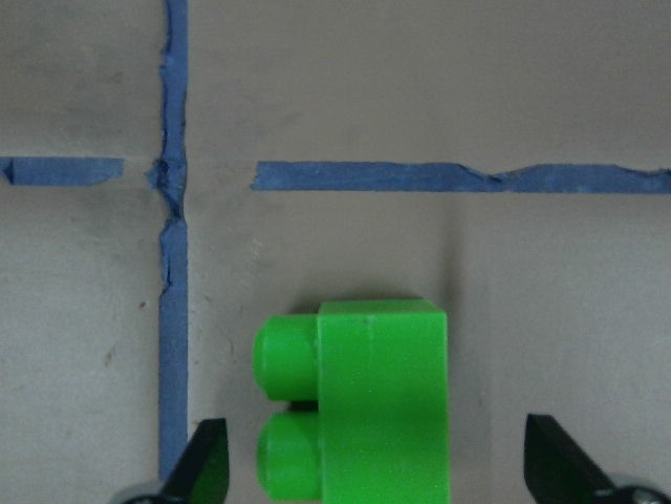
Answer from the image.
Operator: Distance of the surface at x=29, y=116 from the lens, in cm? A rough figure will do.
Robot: Somewhere near 17 centimetres.
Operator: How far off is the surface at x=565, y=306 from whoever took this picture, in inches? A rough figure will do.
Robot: About 7 inches.
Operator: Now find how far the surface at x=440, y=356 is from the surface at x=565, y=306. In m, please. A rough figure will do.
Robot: Straight line: 0.06 metres.
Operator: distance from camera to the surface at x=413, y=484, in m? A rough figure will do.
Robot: 0.14 metres or so.
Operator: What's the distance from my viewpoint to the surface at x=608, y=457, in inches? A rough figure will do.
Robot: It's roughly 7 inches from the lens.
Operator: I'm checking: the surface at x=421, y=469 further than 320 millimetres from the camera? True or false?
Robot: False
